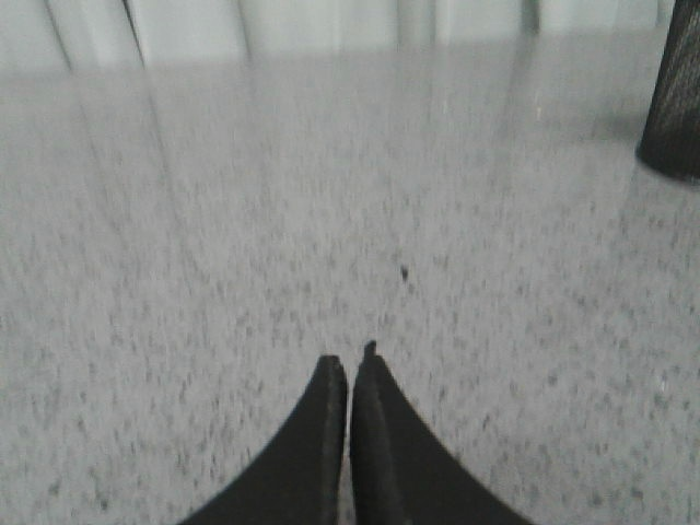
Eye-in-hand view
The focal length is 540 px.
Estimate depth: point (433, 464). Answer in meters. ~0.074m
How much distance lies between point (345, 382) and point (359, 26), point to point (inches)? ~19.9in
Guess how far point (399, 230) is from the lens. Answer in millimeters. ~254mm
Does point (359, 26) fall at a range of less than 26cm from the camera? No
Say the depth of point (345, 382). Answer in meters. ~0.099m
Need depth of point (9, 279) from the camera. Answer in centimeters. ~23.7cm
